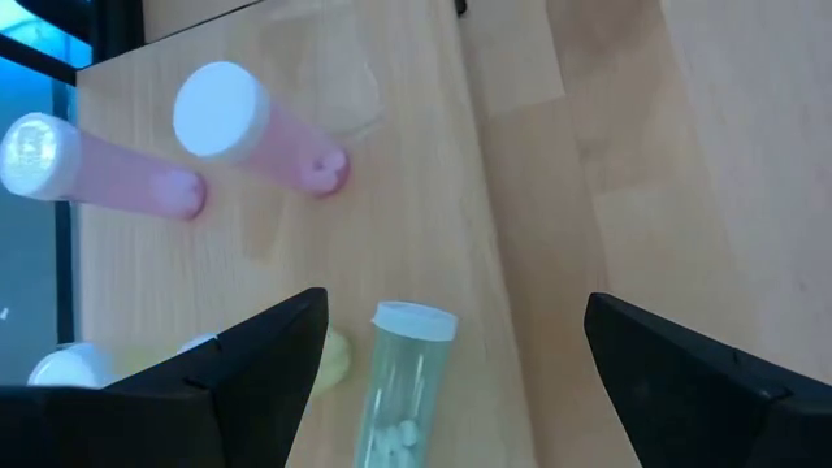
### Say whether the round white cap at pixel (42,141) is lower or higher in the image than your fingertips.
Higher

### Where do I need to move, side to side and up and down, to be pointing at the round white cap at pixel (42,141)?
Left by 12.8 centimetres, up by 3.9 centimetres

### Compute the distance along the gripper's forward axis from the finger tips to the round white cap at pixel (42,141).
Approximately 3.5 centimetres

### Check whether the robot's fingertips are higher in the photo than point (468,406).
Yes

